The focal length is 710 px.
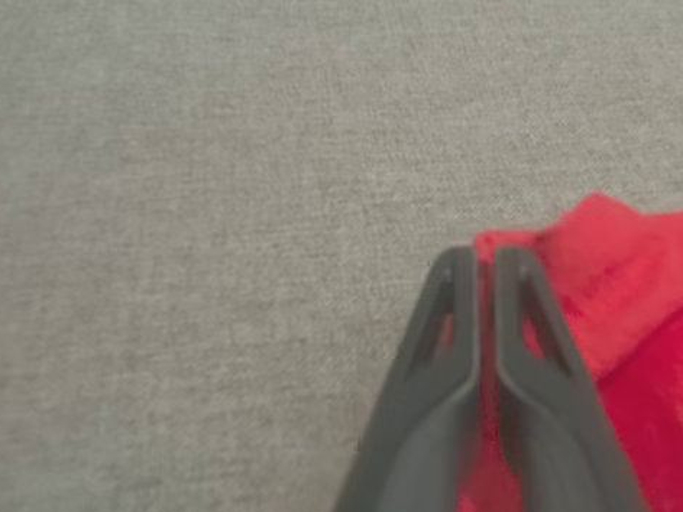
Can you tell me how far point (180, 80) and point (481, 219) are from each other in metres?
0.07

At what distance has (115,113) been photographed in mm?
156

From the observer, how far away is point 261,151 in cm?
14.7

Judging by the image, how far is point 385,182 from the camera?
0.459 feet

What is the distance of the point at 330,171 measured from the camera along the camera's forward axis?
143mm

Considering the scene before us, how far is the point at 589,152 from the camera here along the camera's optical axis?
0.14 metres

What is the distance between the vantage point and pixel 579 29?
17.5cm

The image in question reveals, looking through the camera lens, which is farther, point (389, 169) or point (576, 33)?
point (576, 33)

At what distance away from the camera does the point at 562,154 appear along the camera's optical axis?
0.14m

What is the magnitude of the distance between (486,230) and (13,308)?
0.08 m

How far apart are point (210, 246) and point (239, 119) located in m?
0.03

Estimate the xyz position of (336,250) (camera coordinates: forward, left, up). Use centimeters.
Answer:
(13.0, 0.1, 0.1)

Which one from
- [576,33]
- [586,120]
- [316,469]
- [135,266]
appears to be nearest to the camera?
[316,469]

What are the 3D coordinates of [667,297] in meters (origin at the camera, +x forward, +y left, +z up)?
(0.111, -0.052, -0.007)

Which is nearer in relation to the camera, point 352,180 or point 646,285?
point 646,285

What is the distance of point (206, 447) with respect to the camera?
0.11m

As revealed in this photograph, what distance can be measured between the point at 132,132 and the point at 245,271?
44mm

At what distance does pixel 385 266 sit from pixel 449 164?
0.03 m

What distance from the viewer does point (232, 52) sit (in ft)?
0.56

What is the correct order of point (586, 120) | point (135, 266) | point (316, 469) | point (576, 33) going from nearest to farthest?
point (316, 469), point (135, 266), point (586, 120), point (576, 33)

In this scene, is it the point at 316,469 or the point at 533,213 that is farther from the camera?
the point at 533,213

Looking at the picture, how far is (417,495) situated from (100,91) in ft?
0.40

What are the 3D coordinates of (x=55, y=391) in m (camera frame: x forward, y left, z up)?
(0.116, 0.040, -0.019)
